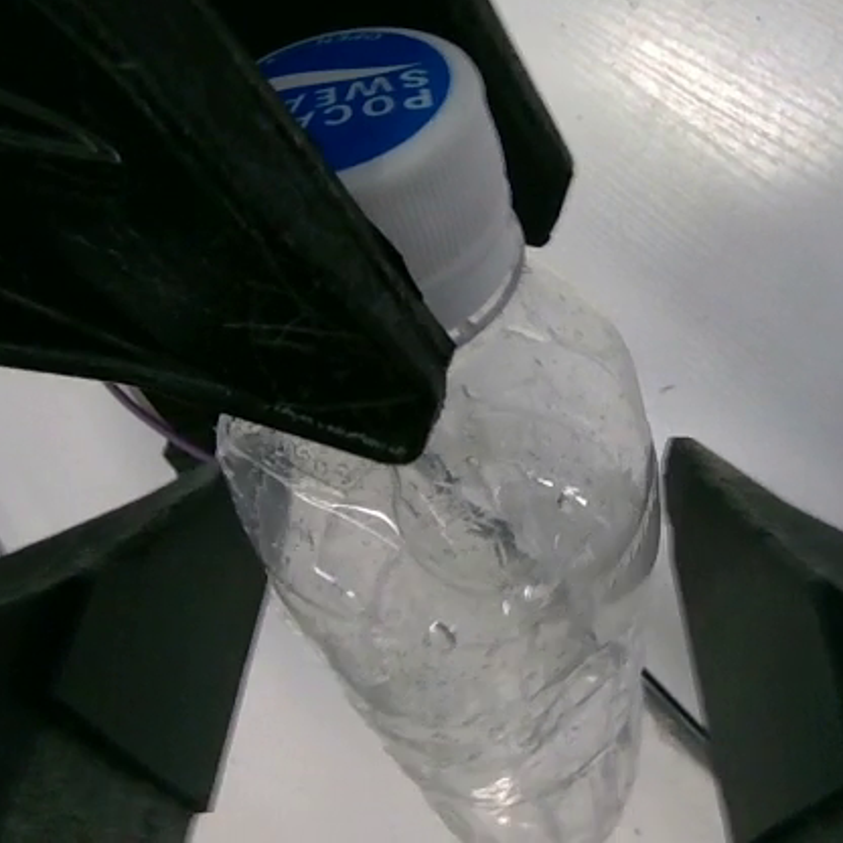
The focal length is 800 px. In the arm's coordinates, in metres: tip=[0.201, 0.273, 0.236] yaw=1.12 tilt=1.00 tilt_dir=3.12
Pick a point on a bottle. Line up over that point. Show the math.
Bottle: pixel (467, 580)
Where the gripper would land: (473, 452)
Error right in the picture ≈ 0.016 m
Error up in the picture ≈ -0.015 m
Picture right, in the arm's axes = (cos(yaw), sin(yaw)) = (cos(1.12), sin(1.12)) = (0.436, 0.900)
Picture up, in the arm's axes = (-sin(yaw), cos(yaw)) = (-0.900, 0.436)
Move = error right × picture right + error up × picture up = 0.016 × (0.436, 0.900) + (-0.015) × (-0.900, 0.436) = (0.020, 0.008) m
Target = tip + move = (0.201, 0.273) + (0.020, 0.008) = (0.221, 0.281) m
Length of the move = √(0.020² + 0.008²) = 0.022 m
Lined up before moving (within 0.02 m)? 0.022 ≥ 0.02, so no
